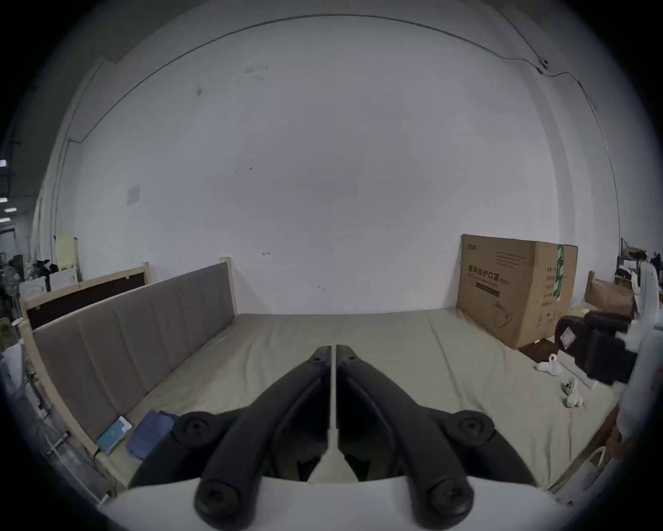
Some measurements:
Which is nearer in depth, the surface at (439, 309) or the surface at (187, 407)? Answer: the surface at (187, 407)
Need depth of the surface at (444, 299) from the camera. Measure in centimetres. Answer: 116.5 cm
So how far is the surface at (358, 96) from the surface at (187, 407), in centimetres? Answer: 173.9 cm
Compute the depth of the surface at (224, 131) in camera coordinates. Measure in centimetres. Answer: 101.4 cm
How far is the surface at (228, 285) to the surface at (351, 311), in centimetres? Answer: 78.7 cm
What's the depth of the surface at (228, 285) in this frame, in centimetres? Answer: 110.5 cm
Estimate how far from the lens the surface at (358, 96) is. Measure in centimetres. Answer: 94.5 cm
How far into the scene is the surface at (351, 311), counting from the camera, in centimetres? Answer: 119.6 cm
